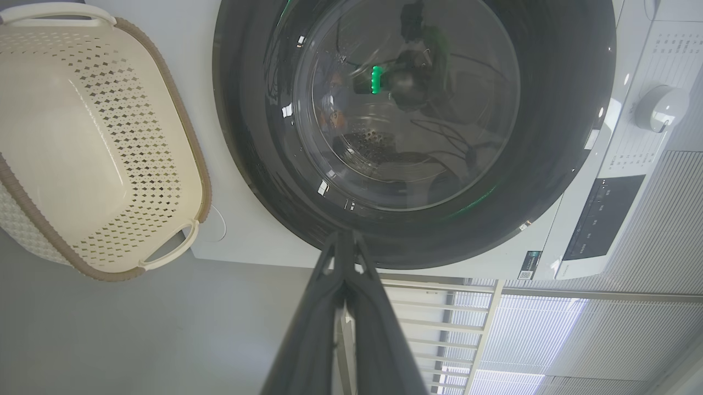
Question: which is deeper the door seen at (549, 137) or the point at (602, 292)
Answer: point at (602, 292)

Question: Depth of the point at (478, 135) from the viewer? In centimeters, please. Digits only.
Answer: 34.8

Question: The point at (77, 52) or the point at (624, 29), which one's closer?
Answer: point at (624, 29)

